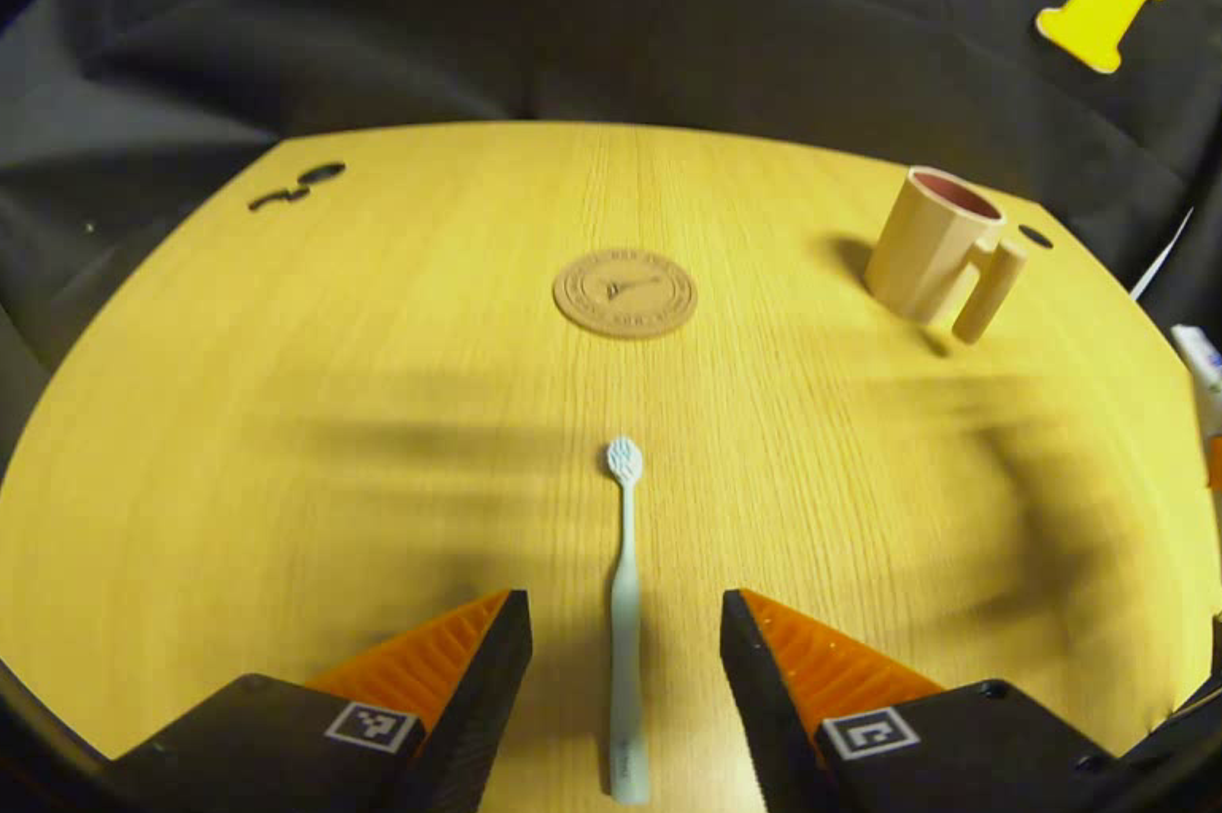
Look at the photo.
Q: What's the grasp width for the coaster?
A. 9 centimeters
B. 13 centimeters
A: A.
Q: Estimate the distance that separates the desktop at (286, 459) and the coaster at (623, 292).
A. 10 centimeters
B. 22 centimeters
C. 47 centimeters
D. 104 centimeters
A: B.
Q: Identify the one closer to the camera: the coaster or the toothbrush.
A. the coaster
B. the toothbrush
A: B.
